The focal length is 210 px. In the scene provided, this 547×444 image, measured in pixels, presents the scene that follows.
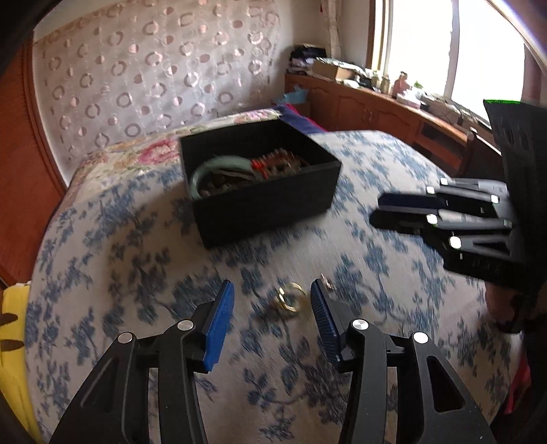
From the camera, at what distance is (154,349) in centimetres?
6.2

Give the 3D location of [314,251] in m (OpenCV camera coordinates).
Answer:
(0.035, 0.016, 0.176)

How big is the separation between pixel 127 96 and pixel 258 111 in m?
1.227

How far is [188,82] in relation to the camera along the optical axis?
1425 mm

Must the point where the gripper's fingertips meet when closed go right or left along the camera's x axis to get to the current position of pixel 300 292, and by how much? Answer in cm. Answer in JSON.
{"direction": "right", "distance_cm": 2.0}

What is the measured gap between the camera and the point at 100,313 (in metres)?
0.124

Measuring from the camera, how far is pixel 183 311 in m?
0.136

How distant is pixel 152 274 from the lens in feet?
0.508

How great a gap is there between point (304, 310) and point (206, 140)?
20.3 cm

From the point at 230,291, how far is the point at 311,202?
11.0 centimetres

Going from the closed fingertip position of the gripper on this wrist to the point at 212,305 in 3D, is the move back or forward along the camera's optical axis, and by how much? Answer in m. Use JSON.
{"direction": "back", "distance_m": 0.040}

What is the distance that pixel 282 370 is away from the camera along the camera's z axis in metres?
0.112

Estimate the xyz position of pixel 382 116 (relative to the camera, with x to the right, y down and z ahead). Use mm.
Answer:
(739, -784, 1123)

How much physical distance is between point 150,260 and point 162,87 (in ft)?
6.427

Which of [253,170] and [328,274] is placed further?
[253,170]

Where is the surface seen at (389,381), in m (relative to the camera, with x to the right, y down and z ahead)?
(0.080, 0.102, 0.101)

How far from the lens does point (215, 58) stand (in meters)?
1.364

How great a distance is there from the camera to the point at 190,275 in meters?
0.157

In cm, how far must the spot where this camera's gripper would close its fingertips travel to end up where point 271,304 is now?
2.1

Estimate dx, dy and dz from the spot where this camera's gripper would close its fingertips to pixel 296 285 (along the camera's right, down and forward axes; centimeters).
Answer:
(1.7, 0.4, 2.3)

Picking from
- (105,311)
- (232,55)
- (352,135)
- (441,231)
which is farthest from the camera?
(232,55)

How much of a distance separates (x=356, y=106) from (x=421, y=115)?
1.788 ft

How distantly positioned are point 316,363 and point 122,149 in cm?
138.7

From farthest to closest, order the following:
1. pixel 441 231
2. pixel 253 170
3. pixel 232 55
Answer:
1. pixel 232 55
2. pixel 253 170
3. pixel 441 231

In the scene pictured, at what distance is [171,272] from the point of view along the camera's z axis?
0.158m

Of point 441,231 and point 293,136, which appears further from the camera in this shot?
point 293,136
